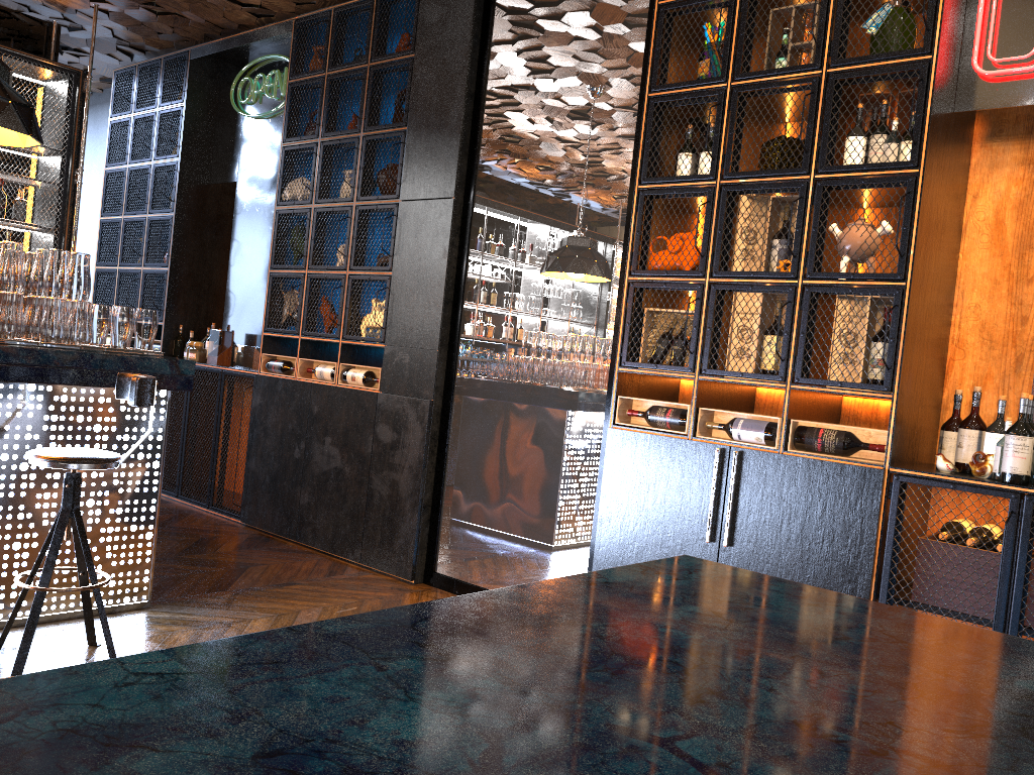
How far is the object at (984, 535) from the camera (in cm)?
351.9
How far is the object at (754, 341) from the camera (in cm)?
402.0
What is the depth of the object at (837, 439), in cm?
365.4
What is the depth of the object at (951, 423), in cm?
357.3
